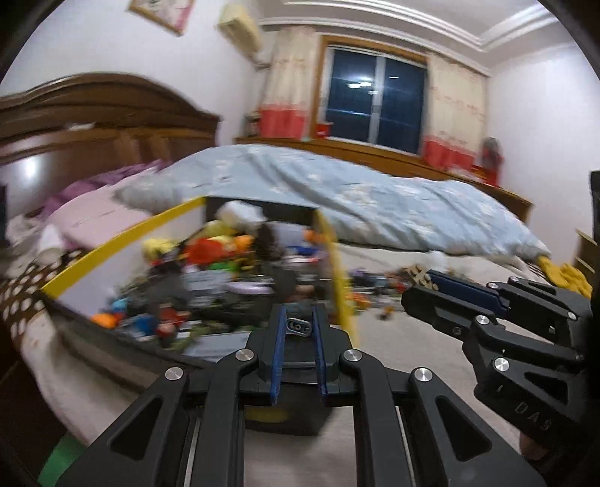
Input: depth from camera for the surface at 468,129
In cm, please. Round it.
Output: The surface at 468,129 sits about 206 centimeters away.
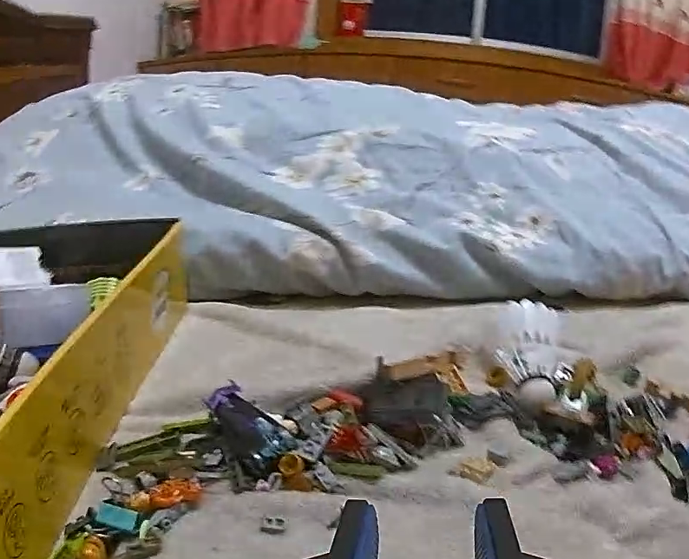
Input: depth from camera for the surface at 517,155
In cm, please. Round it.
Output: The surface at 517,155 sits about 62 centimeters away.
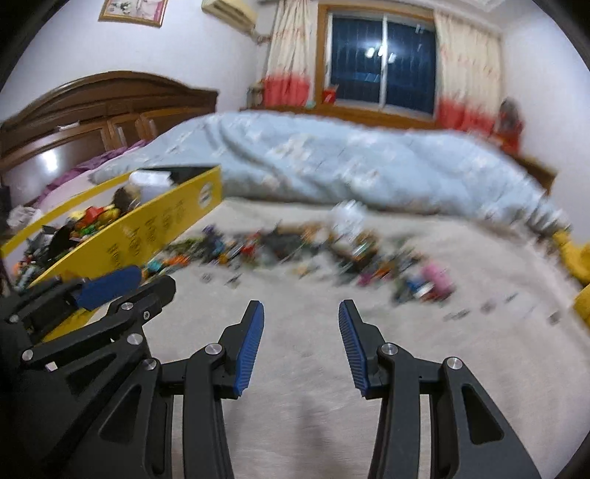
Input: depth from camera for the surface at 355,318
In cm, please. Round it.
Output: The surface at 355,318 sits about 10 centimeters away.
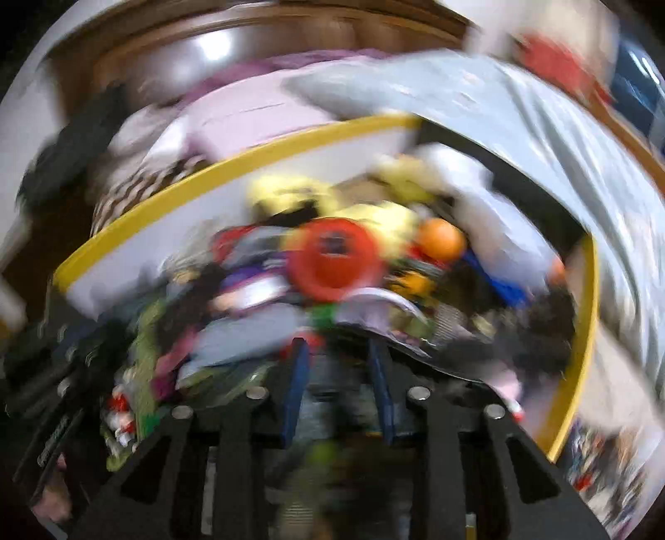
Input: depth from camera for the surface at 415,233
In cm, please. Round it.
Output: The surface at 415,233 sits about 22 centimeters away.
